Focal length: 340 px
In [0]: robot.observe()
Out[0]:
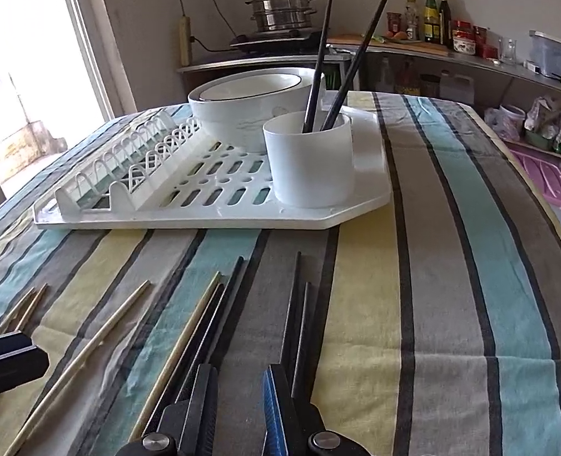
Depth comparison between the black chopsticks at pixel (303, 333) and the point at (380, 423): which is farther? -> The black chopsticks at pixel (303, 333)
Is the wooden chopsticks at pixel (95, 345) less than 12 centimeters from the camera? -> No
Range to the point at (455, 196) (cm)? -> 28.5 centimeters
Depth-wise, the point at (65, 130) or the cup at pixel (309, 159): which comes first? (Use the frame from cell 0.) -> The cup at pixel (309, 159)
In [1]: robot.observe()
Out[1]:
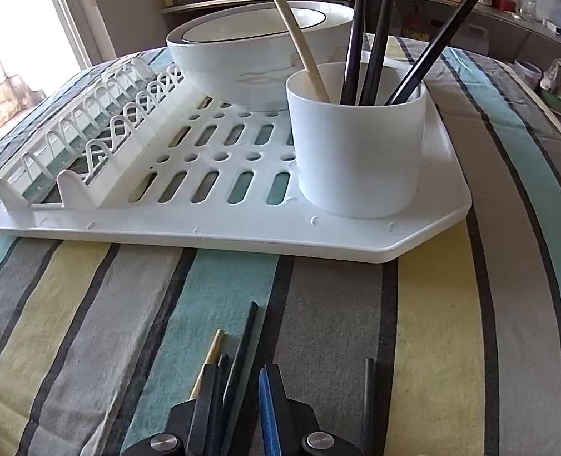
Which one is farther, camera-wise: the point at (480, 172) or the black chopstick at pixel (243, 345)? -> The point at (480, 172)
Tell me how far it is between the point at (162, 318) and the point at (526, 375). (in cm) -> 17.5 centimeters
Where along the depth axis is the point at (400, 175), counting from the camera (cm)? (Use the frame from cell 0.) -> 32.1 centimeters
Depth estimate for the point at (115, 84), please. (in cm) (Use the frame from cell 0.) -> 115.8 centimeters
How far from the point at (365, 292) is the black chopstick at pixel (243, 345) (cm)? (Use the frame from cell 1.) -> 6.1 centimeters
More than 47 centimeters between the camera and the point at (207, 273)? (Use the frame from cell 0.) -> No
